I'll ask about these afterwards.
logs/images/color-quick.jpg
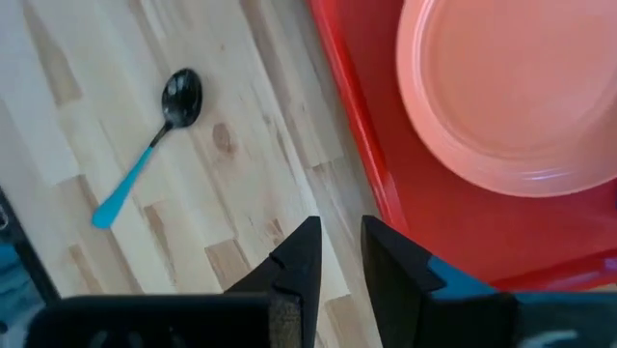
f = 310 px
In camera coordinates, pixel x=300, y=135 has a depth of 12 inches.
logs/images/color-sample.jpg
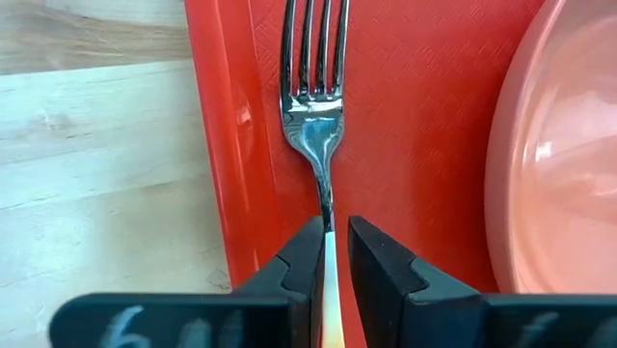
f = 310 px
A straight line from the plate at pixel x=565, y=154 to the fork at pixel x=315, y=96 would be 5 inches long.
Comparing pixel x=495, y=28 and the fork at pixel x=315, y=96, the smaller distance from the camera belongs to the fork at pixel x=315, y=96.
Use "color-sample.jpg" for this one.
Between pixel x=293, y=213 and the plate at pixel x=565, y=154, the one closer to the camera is pixel x=293, y=213.
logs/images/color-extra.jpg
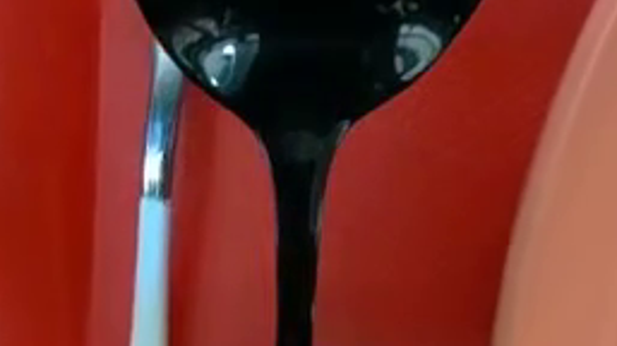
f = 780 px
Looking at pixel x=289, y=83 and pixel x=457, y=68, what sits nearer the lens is pixel x=289, y=83.
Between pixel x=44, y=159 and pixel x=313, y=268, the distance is 3 inches.
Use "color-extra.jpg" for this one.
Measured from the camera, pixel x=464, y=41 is 5 inches away.
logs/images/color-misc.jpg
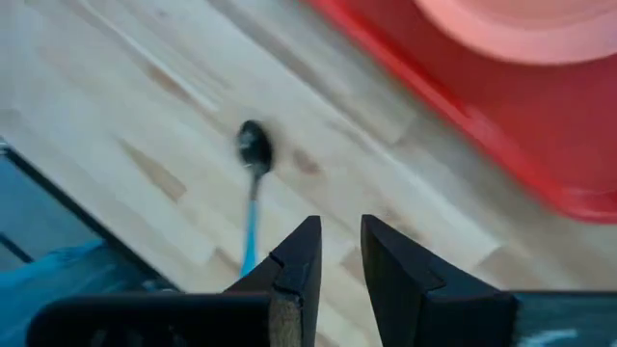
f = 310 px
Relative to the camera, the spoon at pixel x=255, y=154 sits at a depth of 13 inches.
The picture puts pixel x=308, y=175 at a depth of 13 inches.
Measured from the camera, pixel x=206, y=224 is 15 inches away.
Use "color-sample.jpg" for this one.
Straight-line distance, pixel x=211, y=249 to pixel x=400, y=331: 3 inches.
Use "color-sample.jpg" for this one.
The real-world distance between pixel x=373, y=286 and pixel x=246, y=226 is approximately 2 inches.
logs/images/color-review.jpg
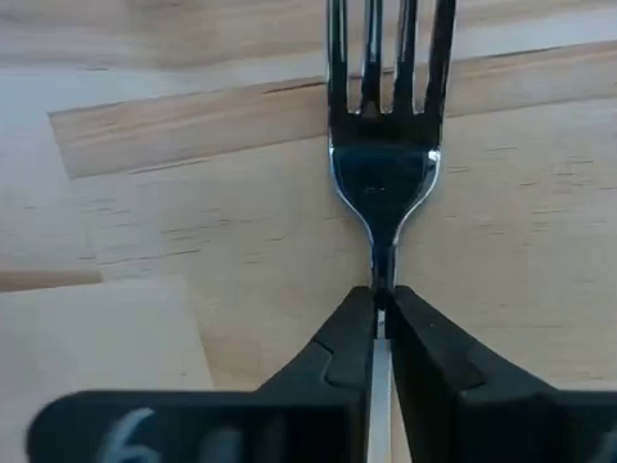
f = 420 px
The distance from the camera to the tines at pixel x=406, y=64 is 4 inches.
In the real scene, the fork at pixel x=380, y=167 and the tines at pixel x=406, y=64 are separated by 1 inch, point to point.
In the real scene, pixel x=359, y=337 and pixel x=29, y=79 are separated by 4 inches, point to point.
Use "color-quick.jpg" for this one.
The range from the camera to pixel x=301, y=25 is 12 inches.
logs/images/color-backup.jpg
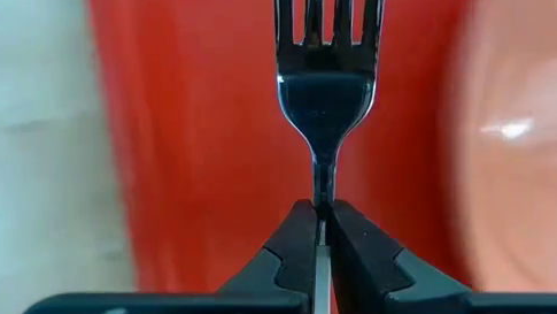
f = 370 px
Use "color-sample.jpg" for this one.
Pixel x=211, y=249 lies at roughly 5 inches from the camera.
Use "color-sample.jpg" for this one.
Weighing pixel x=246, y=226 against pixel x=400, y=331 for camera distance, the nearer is pixel x=400, y=331.
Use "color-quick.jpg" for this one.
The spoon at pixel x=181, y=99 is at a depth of 11 inches.
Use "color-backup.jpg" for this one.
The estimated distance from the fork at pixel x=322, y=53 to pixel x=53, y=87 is 3 inches.
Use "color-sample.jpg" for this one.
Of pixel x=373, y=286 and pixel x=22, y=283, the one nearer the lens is pixel x=373, y=286.
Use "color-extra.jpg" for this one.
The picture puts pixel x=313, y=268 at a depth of 4 inches.
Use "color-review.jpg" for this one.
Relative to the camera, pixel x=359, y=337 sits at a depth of 3 inches.
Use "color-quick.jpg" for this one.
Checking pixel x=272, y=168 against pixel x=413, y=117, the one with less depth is pixel x=413, y=117.
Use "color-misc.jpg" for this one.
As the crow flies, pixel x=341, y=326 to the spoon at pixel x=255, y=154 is 9 inches.
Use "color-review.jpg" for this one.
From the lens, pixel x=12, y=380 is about 5 inches away.
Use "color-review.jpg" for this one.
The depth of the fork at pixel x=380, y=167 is 4 inches.
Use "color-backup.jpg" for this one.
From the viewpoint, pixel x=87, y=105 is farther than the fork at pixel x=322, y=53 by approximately 1 inch.
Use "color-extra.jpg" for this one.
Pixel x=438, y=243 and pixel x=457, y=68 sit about 1 inch from each other.
